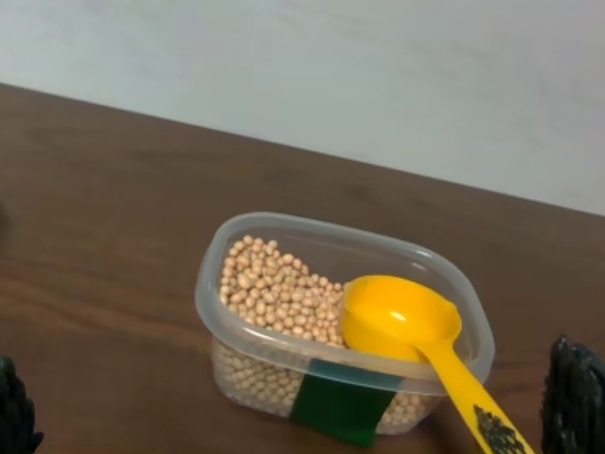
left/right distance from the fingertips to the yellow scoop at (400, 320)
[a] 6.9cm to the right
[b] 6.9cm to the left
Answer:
[a]
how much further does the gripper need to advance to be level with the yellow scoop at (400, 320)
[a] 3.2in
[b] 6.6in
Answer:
[b]
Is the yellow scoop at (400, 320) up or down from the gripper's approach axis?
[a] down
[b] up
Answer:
[a]
